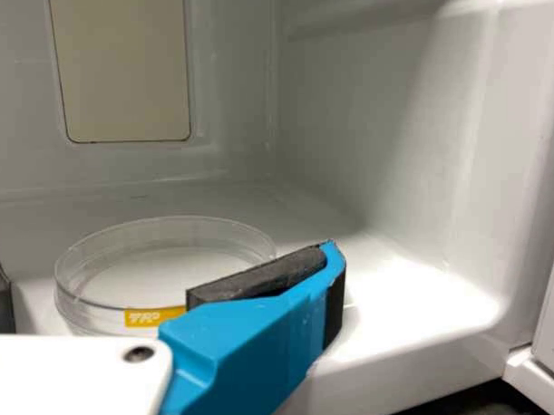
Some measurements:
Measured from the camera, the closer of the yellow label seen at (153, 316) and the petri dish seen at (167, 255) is the yellow label.
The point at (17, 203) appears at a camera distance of 327 mm.
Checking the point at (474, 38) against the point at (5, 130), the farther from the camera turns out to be the point at (5, 130).
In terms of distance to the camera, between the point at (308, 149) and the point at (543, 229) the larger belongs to the point at (308, 149).
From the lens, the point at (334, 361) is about 146 mm away.
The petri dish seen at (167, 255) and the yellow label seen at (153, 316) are 79 mm apart.
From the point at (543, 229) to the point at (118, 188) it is 316 mm.
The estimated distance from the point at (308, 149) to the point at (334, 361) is 214 mm.
